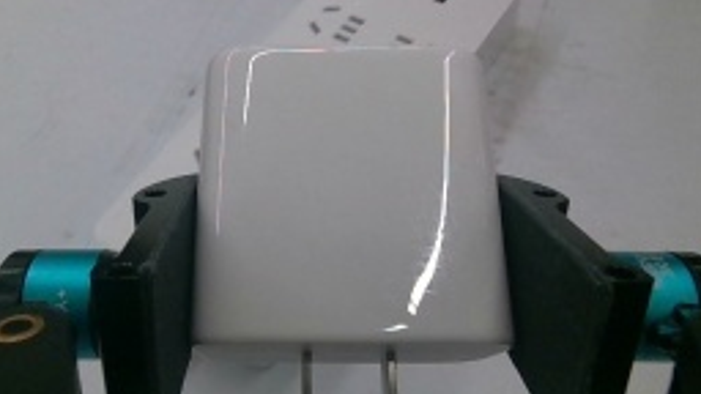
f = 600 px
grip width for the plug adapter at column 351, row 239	4.7 cm
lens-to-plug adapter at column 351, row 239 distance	9.1 cm
